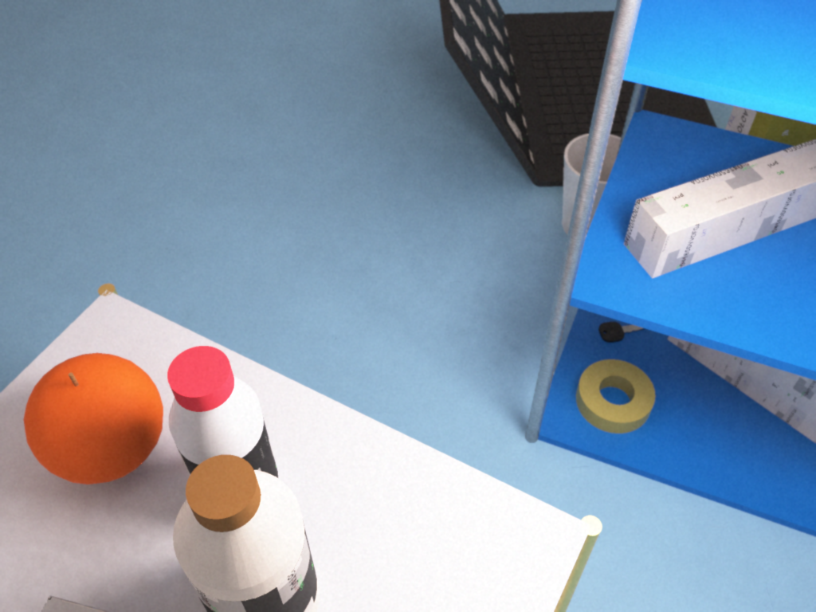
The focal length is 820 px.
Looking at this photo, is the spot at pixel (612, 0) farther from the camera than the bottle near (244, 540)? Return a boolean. true
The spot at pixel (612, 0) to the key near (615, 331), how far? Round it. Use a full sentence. The Euclidean distance from the spot at pixel (612, 0) to the key near (615, 331) measures 63 cm.
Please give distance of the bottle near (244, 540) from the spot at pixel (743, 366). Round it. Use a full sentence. The direct distance between the bottle near (244, 540) and the spot at pixel (743, 366) works out to 55 cm.
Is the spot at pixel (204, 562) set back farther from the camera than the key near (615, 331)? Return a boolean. false
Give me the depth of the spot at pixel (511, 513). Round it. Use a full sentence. The camera depth at the spot at pixel (511, 513) is 48 cm.
